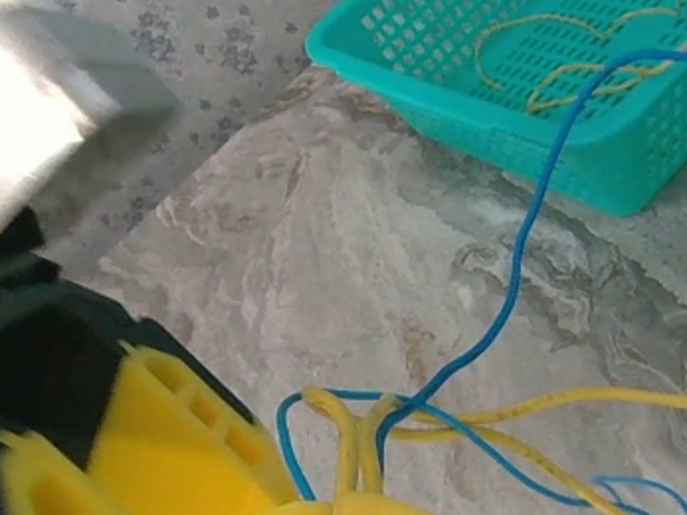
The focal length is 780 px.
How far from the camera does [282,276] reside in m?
0.549

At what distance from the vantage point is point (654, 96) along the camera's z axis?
343mm

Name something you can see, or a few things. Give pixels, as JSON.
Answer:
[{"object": "cables", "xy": [680, 403]}]

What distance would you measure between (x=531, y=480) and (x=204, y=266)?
316mm

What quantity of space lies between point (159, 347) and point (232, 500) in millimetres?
40

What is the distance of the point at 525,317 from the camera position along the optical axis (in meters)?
0.432

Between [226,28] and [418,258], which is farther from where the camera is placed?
[226,28]

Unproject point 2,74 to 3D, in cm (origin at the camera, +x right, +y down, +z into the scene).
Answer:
(-5.1, -2.8, 11.4)

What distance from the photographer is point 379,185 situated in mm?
561

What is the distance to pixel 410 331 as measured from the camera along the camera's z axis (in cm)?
46.3

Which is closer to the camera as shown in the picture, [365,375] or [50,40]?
[50,40]

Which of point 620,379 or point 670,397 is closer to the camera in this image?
point 670,397

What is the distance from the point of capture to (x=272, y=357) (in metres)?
0.504

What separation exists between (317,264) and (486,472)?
0.671 feet

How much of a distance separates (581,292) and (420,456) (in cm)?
12.5

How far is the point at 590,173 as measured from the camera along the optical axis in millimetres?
395

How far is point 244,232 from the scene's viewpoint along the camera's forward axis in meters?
0.603

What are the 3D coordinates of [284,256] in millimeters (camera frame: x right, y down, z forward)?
(-43, -1, 560)
